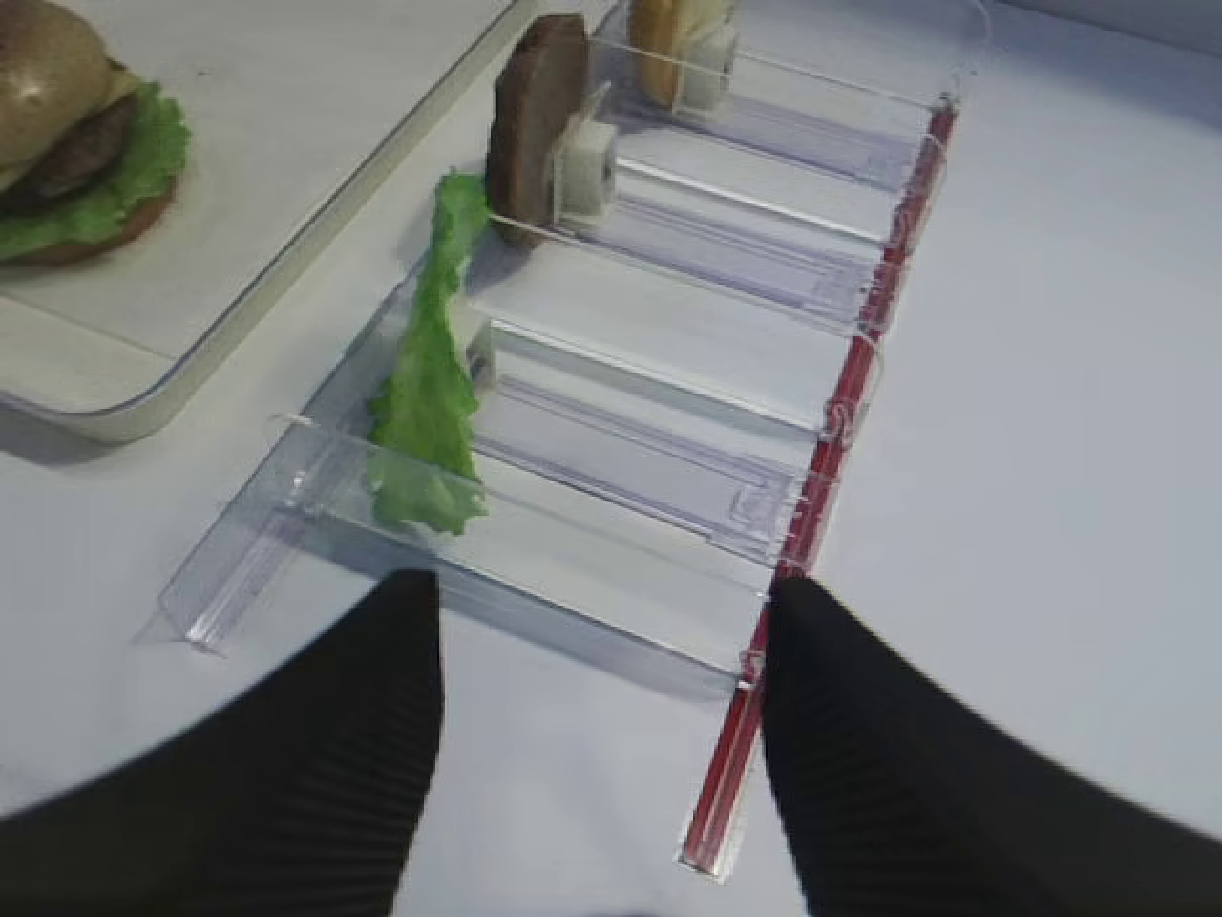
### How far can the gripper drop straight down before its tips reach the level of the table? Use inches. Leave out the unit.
6.7

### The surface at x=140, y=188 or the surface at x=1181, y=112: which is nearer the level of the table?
surface at x=1181, y=112

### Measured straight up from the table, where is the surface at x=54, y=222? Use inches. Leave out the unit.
1.0

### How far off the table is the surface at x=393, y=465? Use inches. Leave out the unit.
1.2

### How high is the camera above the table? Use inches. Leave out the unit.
11.2

